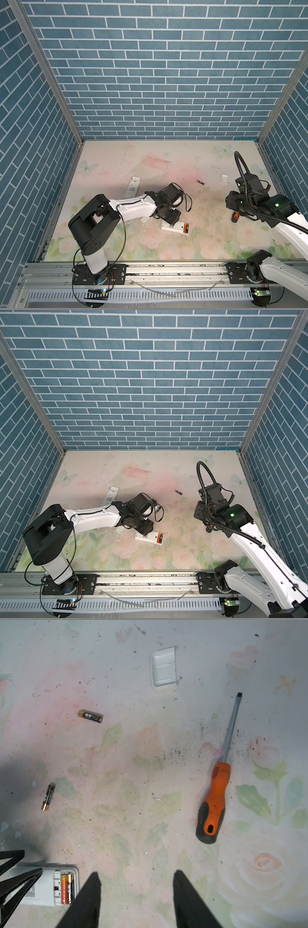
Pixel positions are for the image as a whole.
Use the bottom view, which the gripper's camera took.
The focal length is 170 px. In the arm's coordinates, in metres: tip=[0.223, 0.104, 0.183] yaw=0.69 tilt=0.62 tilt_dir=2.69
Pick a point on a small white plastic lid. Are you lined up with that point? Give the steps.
Small white plastic lid: pixel (164, 666)
Where the gripper would land if it went straight down: (165, 828)
Gap right in the picture ≈ 0.005 m
Gap up in the picture ≈ 0.235 m
Picture right, in the arm's axes = (cos(yaw), sin(yaw)) = (cos(0.69), sin(0.69)) = (0.771, 0.637)
Picture up, in the arm's axes = (-sin(yaw), cos(yaw)) = (-0.637, 0.771)
Move = gap right * picture right + gap up * picture up = 0.005 * (0.771, 0.637) + 0.235 * (-0.637, 0.771) = (-0.146, 0.184) m
Target = tip + move = (0.223, 0.104) + (-0.146, 0.184) = (0.077, 0.288) m
Length of the move = sqrt((-0.146)^2 + 0.184^2) = 0.235 m
Lined up (within 0.02 m)? 0.235 >= 0.02, so no
